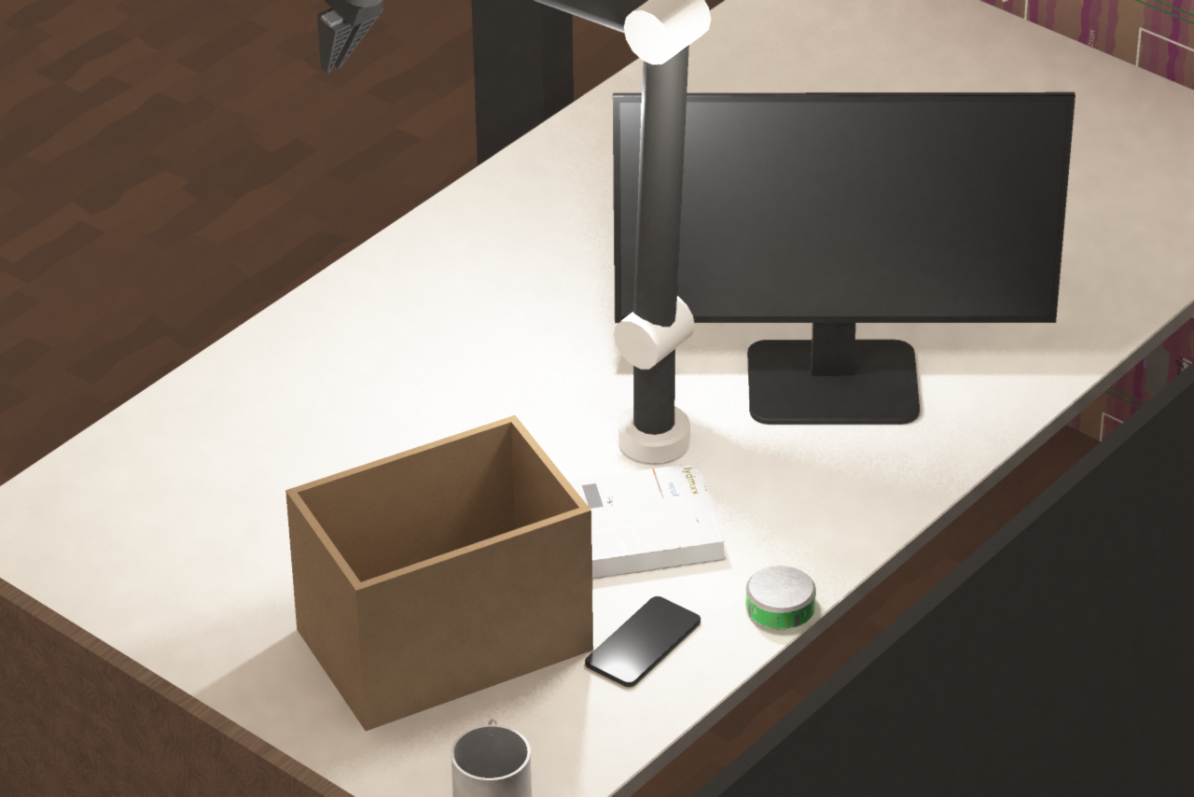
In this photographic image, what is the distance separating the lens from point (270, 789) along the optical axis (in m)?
3.94

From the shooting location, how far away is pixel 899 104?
4564mm

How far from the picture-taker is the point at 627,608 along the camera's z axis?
14.792 feet

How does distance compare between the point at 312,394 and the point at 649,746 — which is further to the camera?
the point at 312,394

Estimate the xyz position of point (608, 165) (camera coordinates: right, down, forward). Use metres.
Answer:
(0.016, -0.328, 5.237)

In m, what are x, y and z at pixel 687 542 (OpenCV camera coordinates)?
(0.112, 0.177, 4.554)

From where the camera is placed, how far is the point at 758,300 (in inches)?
187.19

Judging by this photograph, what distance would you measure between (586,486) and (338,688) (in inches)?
17.59

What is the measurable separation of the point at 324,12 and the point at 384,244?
48.5 cm

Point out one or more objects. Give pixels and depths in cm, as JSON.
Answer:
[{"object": "mug", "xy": [491, 762], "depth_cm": 425.4}, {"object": "monitor", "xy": [855, 230], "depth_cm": 468.4}]

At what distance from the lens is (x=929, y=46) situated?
5468 millimetres

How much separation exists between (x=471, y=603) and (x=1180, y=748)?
0.94m

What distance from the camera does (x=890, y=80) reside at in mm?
5398

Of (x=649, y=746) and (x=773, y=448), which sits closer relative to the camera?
(x=649, y=746)

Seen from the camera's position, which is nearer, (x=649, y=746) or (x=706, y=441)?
(x=649, y=746)

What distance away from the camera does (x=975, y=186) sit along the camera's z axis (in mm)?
4640

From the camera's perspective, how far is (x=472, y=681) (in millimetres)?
4382

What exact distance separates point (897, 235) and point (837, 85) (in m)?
0.74
